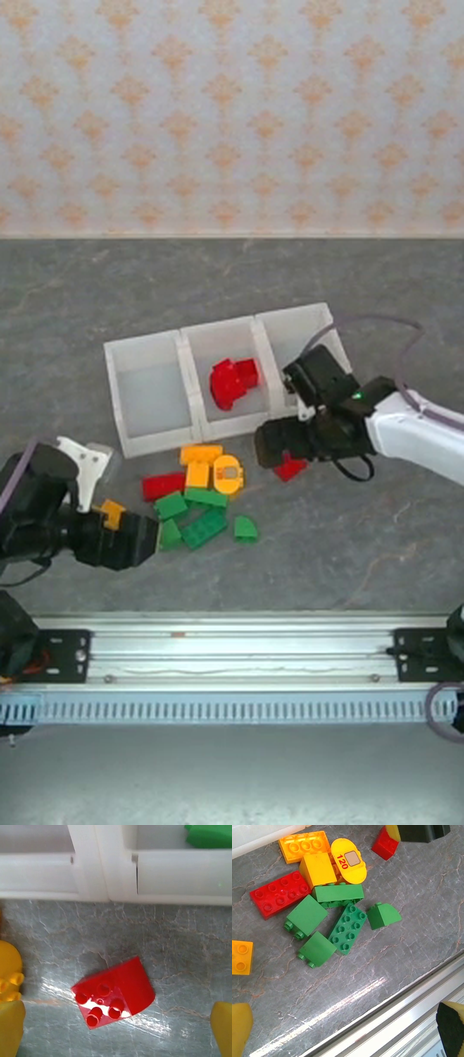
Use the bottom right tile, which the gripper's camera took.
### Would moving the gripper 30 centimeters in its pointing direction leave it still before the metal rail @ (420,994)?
no

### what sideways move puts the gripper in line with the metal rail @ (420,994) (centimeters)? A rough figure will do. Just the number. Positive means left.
-12

